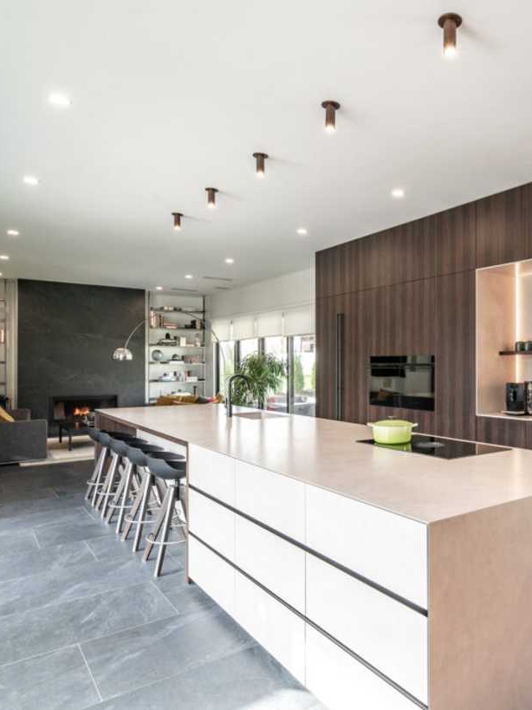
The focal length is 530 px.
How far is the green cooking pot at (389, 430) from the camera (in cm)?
283.0
